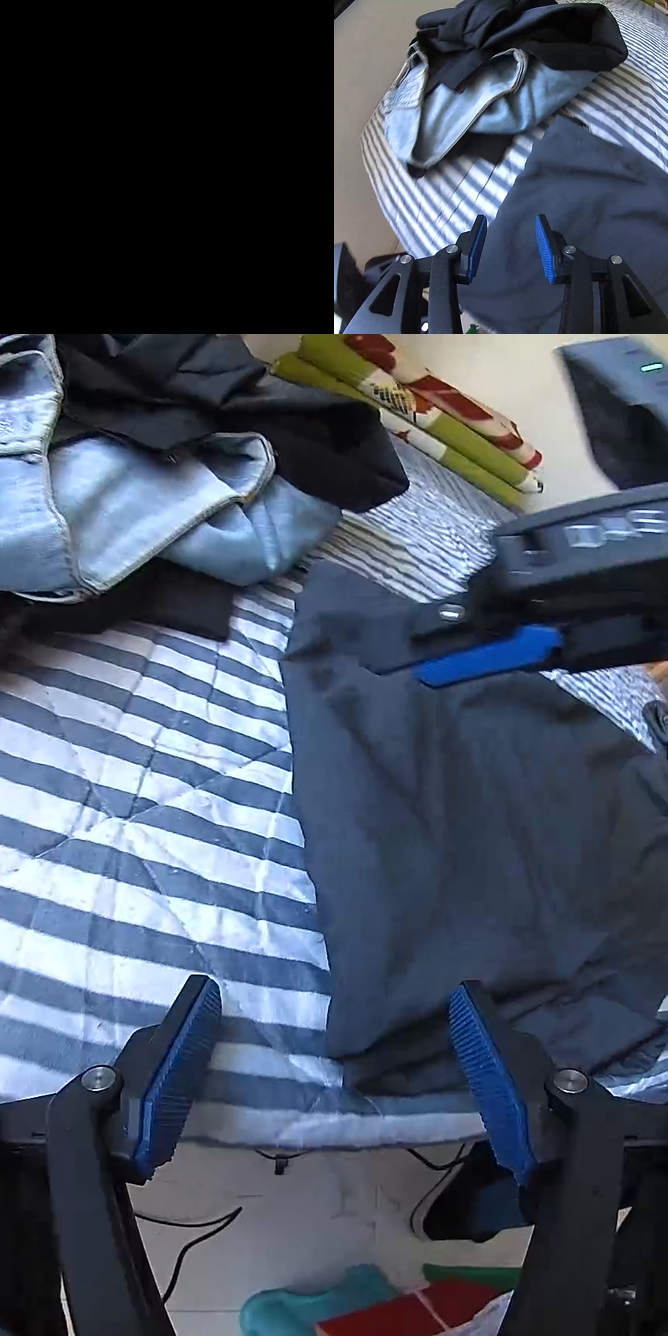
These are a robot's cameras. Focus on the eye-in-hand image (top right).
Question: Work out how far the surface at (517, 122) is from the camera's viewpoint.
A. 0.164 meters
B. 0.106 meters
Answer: A. 0.164 meters

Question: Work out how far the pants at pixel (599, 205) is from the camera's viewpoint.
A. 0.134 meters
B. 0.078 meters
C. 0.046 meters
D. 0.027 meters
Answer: A. 0.134 meters

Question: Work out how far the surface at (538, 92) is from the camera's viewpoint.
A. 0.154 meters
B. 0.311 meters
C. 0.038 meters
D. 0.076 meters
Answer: A. 0.154 meters

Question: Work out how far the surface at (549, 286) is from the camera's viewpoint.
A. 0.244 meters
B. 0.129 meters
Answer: B. 0.129 meters

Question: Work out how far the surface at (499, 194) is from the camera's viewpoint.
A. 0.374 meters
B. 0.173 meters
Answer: B. 0.173 meters

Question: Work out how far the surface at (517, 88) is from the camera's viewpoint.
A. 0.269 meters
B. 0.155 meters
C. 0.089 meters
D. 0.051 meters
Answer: B. 0.155 meters

